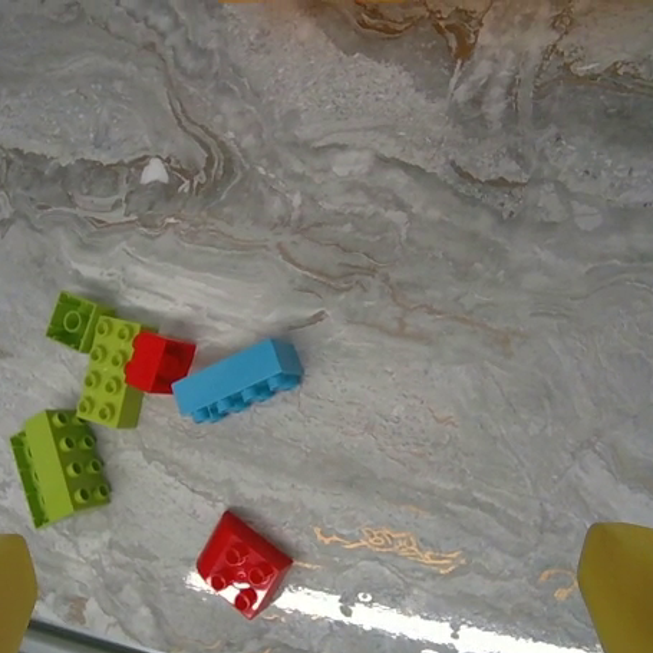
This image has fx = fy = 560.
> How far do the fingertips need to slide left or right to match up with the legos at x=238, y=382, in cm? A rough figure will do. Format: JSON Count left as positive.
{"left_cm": 3}
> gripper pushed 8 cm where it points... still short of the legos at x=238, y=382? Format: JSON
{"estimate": true}
